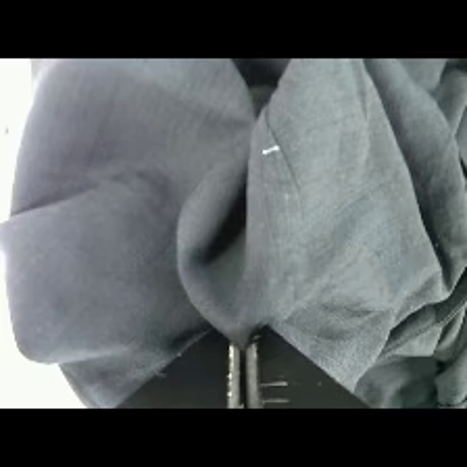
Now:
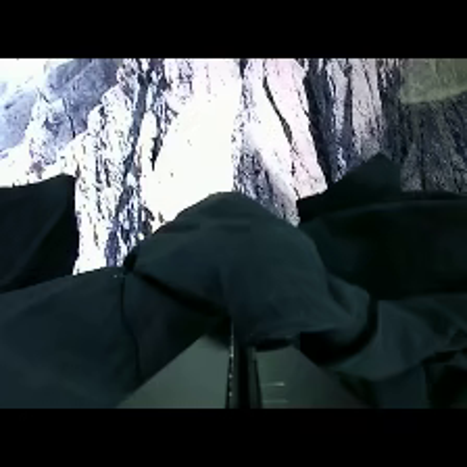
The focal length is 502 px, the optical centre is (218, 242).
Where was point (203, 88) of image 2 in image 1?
out of view
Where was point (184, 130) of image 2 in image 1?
out of view
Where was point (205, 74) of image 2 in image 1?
out of view
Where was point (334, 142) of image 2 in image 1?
out of view
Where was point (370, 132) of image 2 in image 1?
out of view
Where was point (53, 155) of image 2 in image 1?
out of view
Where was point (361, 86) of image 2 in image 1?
out of view
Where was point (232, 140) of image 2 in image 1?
out of view
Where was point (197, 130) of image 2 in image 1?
out of view
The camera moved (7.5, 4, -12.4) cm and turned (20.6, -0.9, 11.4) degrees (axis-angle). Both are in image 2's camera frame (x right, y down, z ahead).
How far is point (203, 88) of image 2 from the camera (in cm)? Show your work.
Same point in image 1: out of view, so can't triangulate
Estimated depth ≈ 44.9 cm
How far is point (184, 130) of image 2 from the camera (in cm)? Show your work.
Same point in image 1: out of view, so can't triangulate
Estimated depth ≈ 43.4 cm
